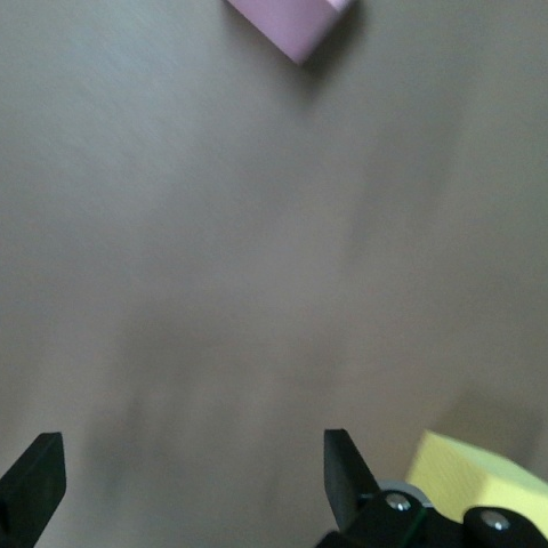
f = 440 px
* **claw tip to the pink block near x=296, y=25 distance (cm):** 21.2
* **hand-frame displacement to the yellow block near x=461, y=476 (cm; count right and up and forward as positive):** [14.4, -6.1, 7.2]
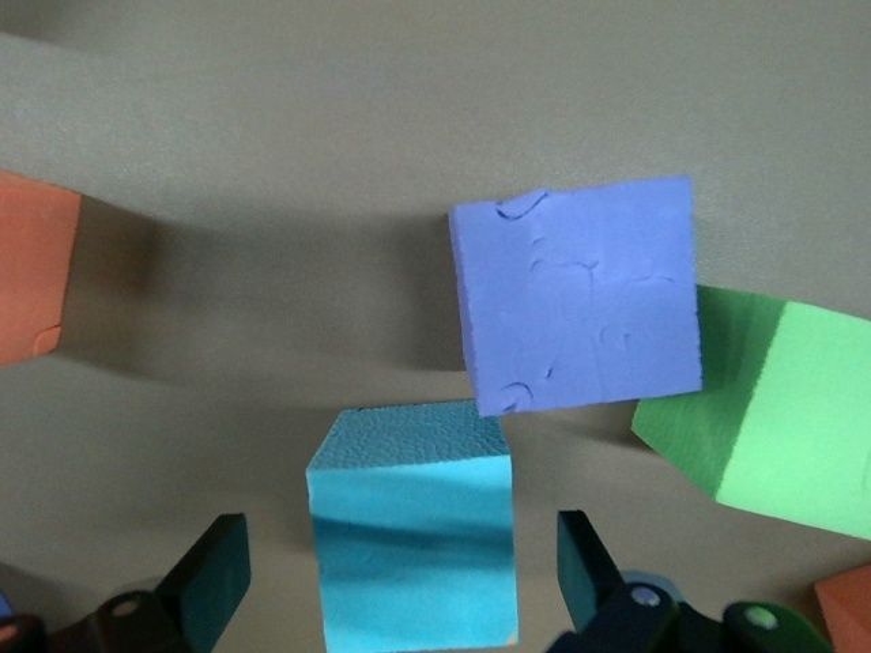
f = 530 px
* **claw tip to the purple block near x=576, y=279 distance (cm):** 9.0
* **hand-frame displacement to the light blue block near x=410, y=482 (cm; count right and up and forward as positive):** [0.3, 1.8, -1.3]
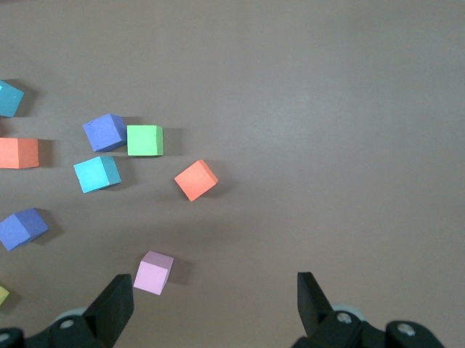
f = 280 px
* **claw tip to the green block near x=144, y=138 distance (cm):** 44.7
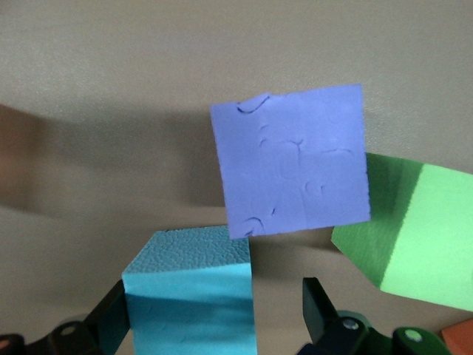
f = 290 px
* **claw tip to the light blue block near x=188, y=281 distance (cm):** 4.0
